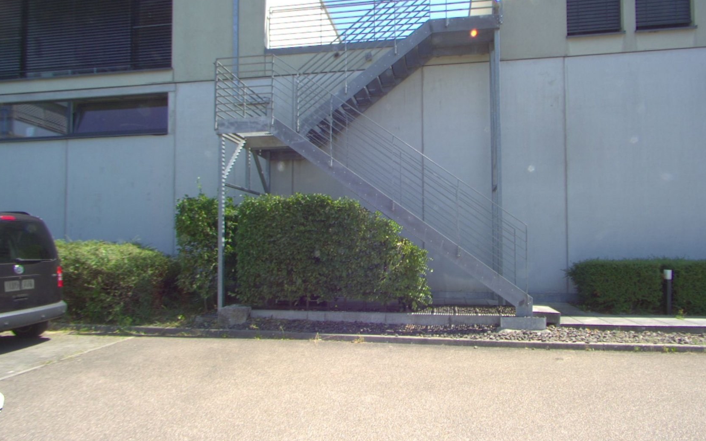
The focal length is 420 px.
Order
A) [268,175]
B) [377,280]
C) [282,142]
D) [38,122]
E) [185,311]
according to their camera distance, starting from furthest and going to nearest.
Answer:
1. [38,122]
2. [268,175]
3. [282,142]
4. [185,311]
5. [377,280]

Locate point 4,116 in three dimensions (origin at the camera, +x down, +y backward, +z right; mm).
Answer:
(-2703, -11948, -9426)

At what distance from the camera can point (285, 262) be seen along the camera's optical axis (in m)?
7.17

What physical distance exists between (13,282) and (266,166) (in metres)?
5.01

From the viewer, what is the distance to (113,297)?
7.21 meters

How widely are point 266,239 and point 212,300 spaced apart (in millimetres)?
1755

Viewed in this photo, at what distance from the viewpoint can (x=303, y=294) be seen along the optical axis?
693cm

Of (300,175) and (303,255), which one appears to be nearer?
(303,255)

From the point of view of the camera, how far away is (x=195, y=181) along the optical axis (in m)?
9.92

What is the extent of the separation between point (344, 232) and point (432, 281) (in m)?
2.85

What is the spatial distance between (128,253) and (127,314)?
107cm

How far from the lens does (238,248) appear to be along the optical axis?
7105 mm

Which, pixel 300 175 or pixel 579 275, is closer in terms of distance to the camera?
pixel 579 275

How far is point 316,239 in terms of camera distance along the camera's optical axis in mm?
6765

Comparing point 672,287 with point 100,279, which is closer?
point 672,287

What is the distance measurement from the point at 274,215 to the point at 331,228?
0.99 m

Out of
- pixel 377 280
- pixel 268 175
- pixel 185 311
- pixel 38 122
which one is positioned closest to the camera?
pixel 377 280

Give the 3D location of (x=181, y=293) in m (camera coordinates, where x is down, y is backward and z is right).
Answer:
(1.40, -8.51, -3.41)

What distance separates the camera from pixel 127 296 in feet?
24.3

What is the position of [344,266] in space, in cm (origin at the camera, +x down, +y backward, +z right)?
(71, -670, -14)

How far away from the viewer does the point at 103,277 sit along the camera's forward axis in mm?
7358

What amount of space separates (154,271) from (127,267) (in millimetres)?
463

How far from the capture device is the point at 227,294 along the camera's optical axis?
322 inches
